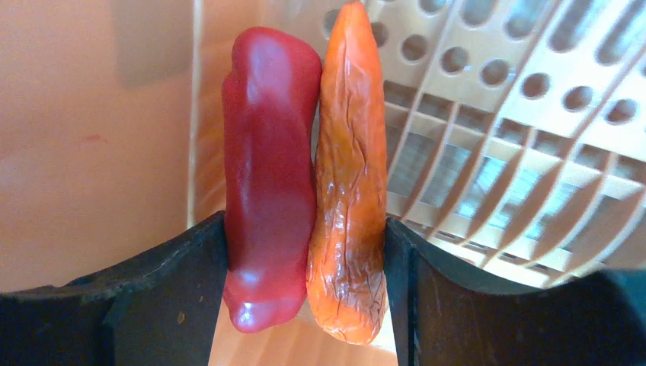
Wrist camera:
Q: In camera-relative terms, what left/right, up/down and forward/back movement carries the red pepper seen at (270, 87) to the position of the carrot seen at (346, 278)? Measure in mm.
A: Right 26 millimetres; down 68 millimetres; forward 21 millimetres
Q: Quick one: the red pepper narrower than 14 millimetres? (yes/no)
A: No
